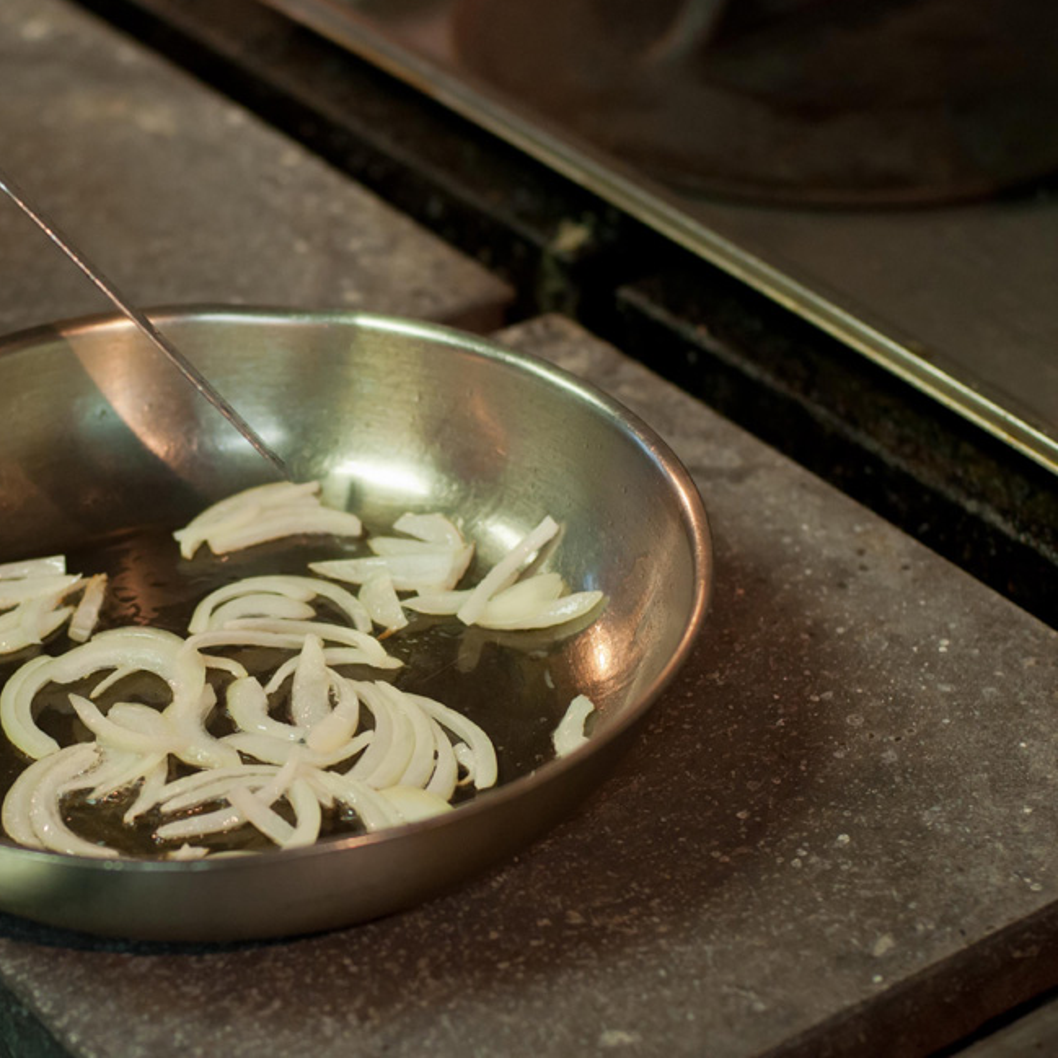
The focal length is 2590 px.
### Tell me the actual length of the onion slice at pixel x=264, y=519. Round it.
I'd put the onion slice at pixel x=264, y=519 at 5cm.

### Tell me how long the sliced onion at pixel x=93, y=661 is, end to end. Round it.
Estimated 6cm.

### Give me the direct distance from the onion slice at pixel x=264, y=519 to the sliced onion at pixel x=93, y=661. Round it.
Somewhere around 9cm.

